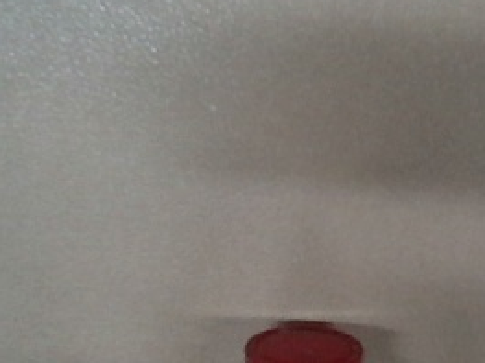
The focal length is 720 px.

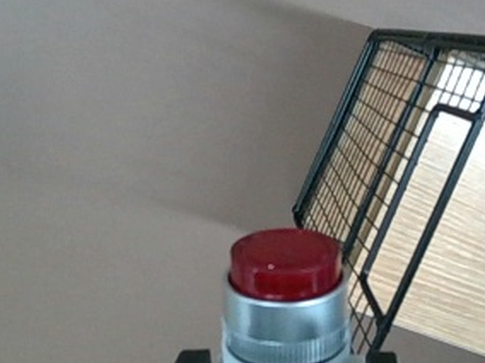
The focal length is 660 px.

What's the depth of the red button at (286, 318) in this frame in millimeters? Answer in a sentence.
It's roughly 130 mm from the lens.
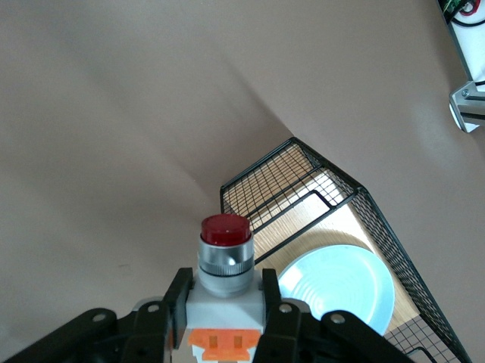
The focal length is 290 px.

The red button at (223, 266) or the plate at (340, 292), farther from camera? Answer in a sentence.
The farther one is the plate.
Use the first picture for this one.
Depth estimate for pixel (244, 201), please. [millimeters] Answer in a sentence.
I'd say 149 mm.
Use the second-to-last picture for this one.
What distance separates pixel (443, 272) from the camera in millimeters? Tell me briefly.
Somewhere near 362 mm.
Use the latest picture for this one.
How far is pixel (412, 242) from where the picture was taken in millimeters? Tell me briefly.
586 mm.
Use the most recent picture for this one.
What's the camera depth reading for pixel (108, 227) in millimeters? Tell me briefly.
Somewhere near 520 mm.
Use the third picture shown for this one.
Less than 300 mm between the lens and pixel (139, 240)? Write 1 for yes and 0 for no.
0
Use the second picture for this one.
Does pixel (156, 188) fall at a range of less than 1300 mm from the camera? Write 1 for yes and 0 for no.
1
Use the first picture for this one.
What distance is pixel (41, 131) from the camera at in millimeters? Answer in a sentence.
It's about 153 mm away.
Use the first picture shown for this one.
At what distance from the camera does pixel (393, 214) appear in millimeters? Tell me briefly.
About 145 mm.
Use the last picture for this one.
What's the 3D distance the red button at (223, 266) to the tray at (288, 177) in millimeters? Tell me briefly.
Approximately 270 mm.
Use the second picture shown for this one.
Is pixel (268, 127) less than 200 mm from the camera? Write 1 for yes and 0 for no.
0
